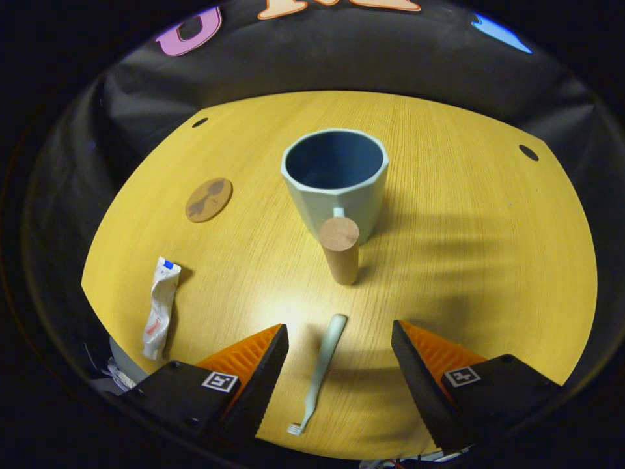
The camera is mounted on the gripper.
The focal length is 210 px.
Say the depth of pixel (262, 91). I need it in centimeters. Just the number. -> 46.1
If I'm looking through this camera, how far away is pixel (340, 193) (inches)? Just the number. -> 4.7
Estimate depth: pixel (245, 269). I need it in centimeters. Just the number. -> 21.8
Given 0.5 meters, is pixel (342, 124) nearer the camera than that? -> Yes
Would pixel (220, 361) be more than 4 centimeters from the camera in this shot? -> Yes
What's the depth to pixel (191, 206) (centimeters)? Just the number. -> 28.5
